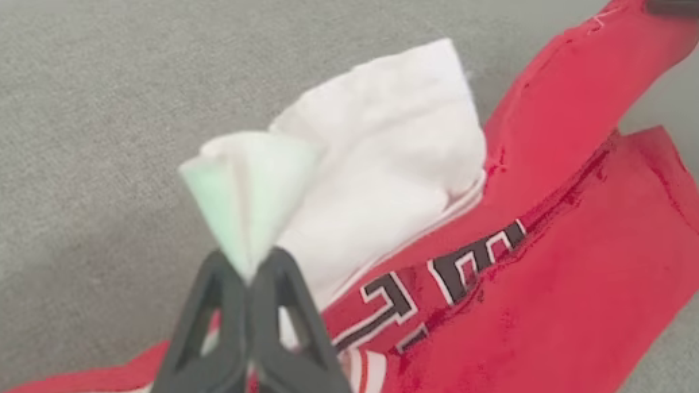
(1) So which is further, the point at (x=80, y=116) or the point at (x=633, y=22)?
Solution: the point at (x=633, y=22)
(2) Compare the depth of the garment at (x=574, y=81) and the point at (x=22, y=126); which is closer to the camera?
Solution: the point at (x=22, y=126)
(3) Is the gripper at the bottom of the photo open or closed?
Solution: The gripper appears to be closed, with its tips brought together.
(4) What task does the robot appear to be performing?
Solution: The robot appears to be handling fabric items, possibly to fold or sort them.
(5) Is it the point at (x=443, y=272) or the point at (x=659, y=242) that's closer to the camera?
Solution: the point at (x=443, y=272)
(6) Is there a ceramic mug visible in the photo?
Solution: No, there is no ceramic mug visible in the photo.
